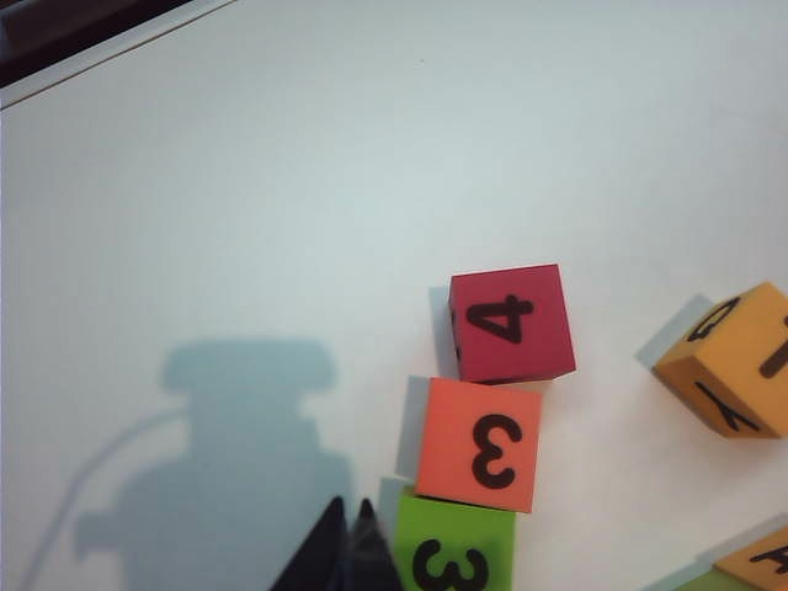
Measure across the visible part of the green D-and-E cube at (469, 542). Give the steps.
True size ≈ 4.9 cm
Edges: (396, 537), (513, 546)
Apparent size = √((513 - 396)² + (546 - 537)²) = 117 px
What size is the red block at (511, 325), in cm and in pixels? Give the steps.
True size ≈ 5.2 cm
Edges: (504, 269), (518, 381)
Apparent size = √((518 - 504)² + (381 - 269)²) = 113 px
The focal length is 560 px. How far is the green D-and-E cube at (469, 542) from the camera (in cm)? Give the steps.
Depth = focal length · true size / apparent size = 560 · 4.9 / 117 = 23.5 cm
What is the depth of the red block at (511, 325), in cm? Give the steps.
Depth = focal length · true size / apparent size = 560 · 5.2 / 113 = 25.8 cm
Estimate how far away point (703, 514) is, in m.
0.279
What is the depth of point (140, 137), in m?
0.345
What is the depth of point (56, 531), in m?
0.294
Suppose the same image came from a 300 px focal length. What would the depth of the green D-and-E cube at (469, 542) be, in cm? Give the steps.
Depth = focal length · true size / apparent size = 300 · 4.9 / 117 = 12.6 cm
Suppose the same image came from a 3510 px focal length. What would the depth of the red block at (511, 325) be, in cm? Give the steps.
Depth = focal length · true size / apparent size = 3510 · 5.2 / 113 = 161.5 cm
